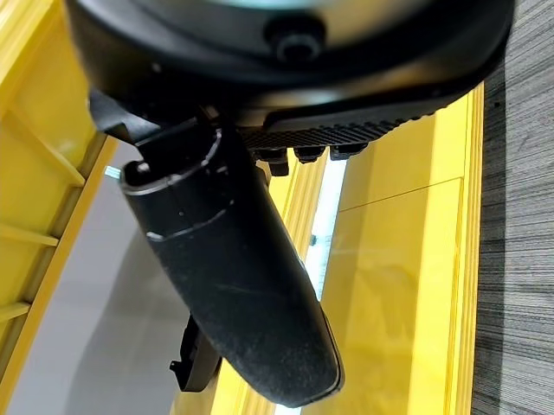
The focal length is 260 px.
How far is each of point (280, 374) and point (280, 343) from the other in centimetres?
1.3

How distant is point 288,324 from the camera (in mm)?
73

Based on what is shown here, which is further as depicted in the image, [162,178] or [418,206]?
[418,206]

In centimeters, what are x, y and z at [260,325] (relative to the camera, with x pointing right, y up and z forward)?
(-0.5, -3.0, 7.1)

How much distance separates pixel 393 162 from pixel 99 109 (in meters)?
0.81

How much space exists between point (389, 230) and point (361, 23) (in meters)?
0.71

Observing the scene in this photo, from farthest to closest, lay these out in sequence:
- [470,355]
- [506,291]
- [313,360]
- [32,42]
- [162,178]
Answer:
[506,291], [470,355], [32,42], [313,360], [162,178]

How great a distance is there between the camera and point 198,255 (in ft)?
0.21

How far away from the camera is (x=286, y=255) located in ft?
0.23

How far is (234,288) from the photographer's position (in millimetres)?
66

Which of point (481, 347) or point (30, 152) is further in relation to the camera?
point (481, 347)

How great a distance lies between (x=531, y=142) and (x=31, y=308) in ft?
3.68

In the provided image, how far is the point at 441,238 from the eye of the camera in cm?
55.5

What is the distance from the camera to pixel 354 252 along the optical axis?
2.604 ft

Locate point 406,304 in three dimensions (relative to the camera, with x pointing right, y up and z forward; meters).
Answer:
(0.283, -0.198, 0.573)

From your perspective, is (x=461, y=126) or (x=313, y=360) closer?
(x=313, y=360)

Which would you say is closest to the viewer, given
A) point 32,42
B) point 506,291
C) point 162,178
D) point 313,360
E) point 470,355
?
point 162,178

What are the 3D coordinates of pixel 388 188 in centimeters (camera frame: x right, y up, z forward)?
(31.8, 7.7, 75.1)

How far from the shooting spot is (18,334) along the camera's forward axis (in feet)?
1.44

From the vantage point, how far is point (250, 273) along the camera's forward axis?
0.07 meters

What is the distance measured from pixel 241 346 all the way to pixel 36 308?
575 millimetres

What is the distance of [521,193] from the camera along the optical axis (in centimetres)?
62.5

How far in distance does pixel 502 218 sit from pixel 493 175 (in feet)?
0.41
